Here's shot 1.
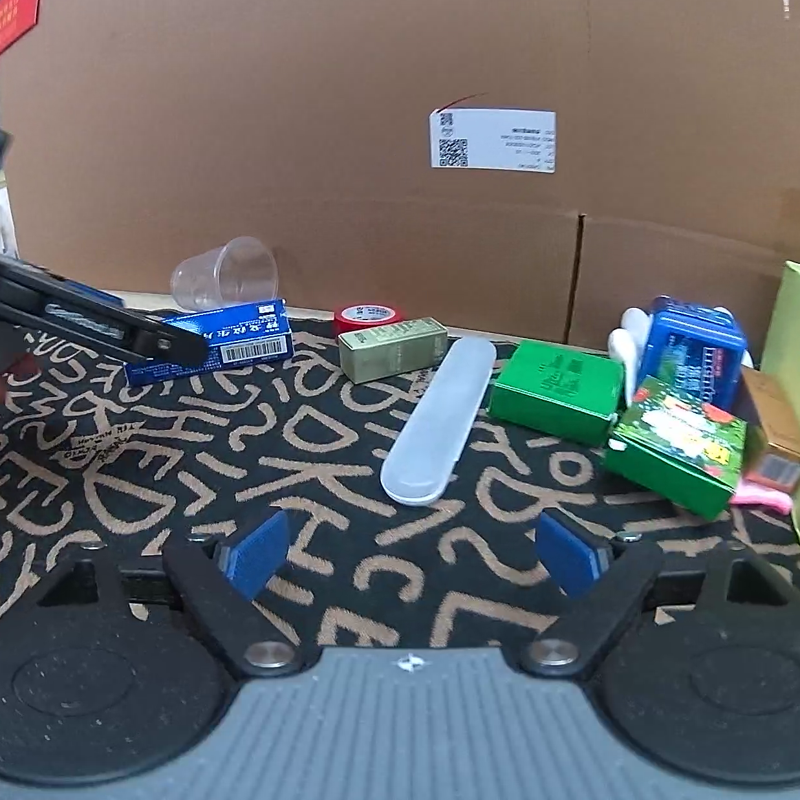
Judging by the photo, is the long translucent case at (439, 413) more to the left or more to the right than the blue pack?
Left
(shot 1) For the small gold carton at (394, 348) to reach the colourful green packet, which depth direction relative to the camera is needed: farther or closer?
Closer
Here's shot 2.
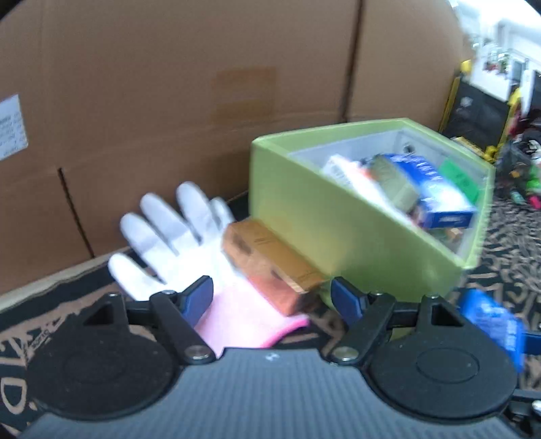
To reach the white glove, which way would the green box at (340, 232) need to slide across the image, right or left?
Left
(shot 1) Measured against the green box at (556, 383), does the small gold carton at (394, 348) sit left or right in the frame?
Left
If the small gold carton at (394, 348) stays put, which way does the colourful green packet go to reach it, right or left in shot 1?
Left
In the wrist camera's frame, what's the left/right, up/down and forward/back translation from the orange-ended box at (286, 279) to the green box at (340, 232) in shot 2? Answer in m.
Right by 0.03 m, up by 0.03 m, back by 0.01 m
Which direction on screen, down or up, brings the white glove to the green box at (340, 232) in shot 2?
Up
